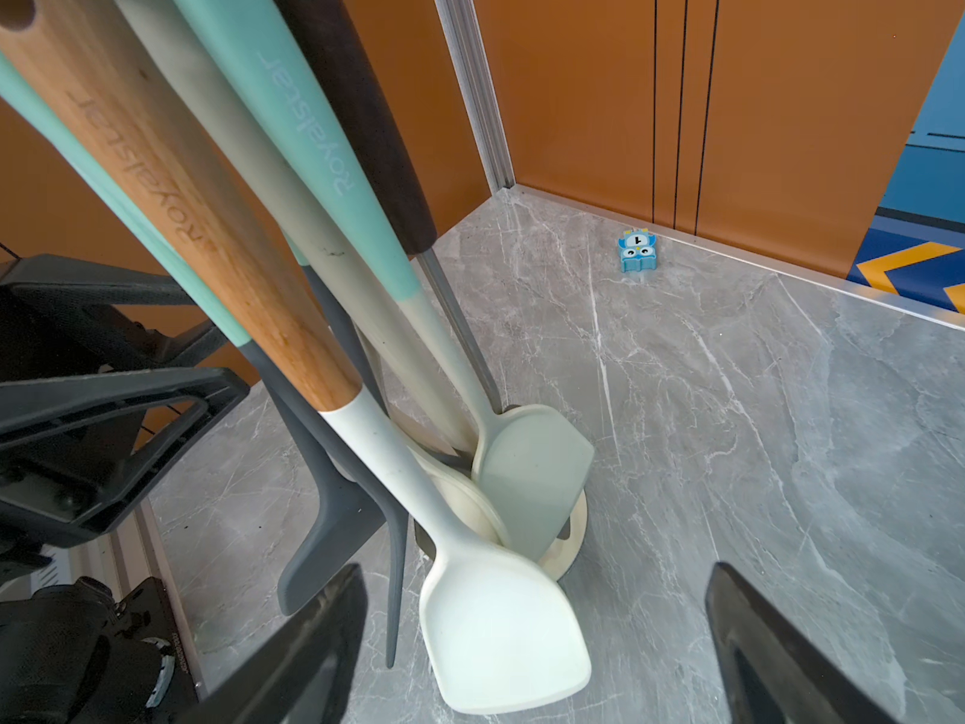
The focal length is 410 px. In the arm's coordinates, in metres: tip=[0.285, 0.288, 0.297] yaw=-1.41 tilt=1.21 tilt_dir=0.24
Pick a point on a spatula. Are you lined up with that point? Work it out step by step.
Spatula: pixel (498, 622)
Spot straight below the gripper: (618, 699)
Gap right in the picture ≈ -0.058 m
Gap up in the picture ≈ 0.025 m
Picture right, in the arm's axes = (cos(yaw), sin(yaw)) = (cos(-1.41), sin(-1.41)) = (0.160, -0.987)
Picture up, in the arm's axes = (-sin(yaw), cos(yaw)) = (0.987, 0.160)
Move = gap right · picture right + gap up · picture up = -0.058 · (0.160, -0.987) + 0.025 · (0.987, 0.160) = (0.015, 0.061) m
New position = tip + move = (0.285, 0.288) + (0.015, 0.061) = (0.300, 0.349) m
Length of the move = √(0.015² + 0.061²) = 0.063 m
Lined up (within 0.02 m)? 0.063 ≥ 0.02, so no
